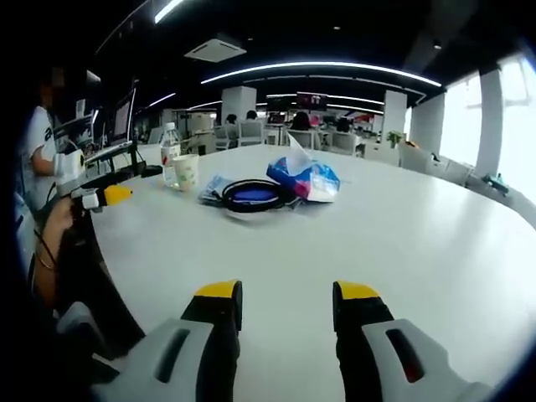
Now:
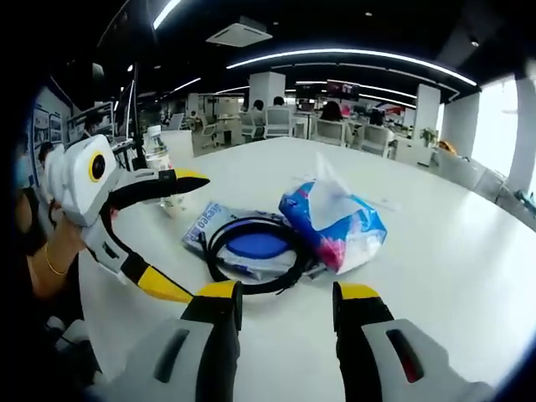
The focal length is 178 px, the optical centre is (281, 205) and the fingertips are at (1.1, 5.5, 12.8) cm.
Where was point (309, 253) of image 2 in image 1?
[289, 194]
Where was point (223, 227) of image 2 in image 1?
[229, 186]
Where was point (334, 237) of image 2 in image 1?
[303, 180]
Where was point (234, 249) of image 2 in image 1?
[238, 197]
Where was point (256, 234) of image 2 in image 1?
[252, 189]
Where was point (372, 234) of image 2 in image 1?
[329, 182]
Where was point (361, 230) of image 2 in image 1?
[319, 174]
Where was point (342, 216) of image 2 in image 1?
[306, 167]
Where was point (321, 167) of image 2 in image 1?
[292, 145]
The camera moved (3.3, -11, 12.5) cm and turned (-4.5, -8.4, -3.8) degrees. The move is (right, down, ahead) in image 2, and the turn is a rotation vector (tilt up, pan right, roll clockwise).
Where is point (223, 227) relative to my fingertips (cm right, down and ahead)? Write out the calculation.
Match in image 1: (229, 186)
Lens distortion: small
Without the rotation = (229, 186) rotated by (4.5, 8.4, 3.8) degrees = (258, 170)
Parallax in y = 170 - 227 = -57 px
Pixels from centre = 170 - 205 = -35 px
Depth = (focal length * move down - pixels from centre * move ahead) / parallax = (178 * (-11) - (-35) * 12.5) / (-57) = (-1958 - (-437.5)) / (-57) = -1520.5 / (-57) = 26.7 cm
Right of the camera: about -9.2 cm
Down from the camera: about 3.5 cm
Offset = (right, down, depth) - fingertips = (-9.2, 3.5, 26.7) - (1.1, 5.5, 12.8) = (-10.3, -2.0, 13.9) cm
Between the fingers? no
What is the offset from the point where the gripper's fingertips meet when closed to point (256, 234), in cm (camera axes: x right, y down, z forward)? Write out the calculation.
Match in image 1: (252, 189)
Lens distortion: small
Without the rotation = (252, 189) rotated by (4.5, 8.4, 3.8) degrees = (280, 174)
Parallax in y = 174 - 234 = -60 px
Pixels from centre = 174 - 205 = -31 px
Depth = (focal length * move down - pixels from centre * move ahead) / parallax = (178 * (-11) - (-31) * 12.5) / (-60) = (-1958 - (-387.5)) / (-60) = -1570.5 / (-60) = 26.2 cm
Right of the camera = (x - centre x) * depth / focal length = (256 - 281) * 26.2 / 178 = -3.7 cm
Down from the camera = (y - centre y) * depth / focal length = (234 - 205) * 26.2 / 178 = 4.3 cm
Offset = (right, down, depth) - fingertips = (-3.7, 4.3, 26.2) - (1.1, 5.5, 12.8) = (-4.8, -1.2, 13.4) cm
Between the fingers? no
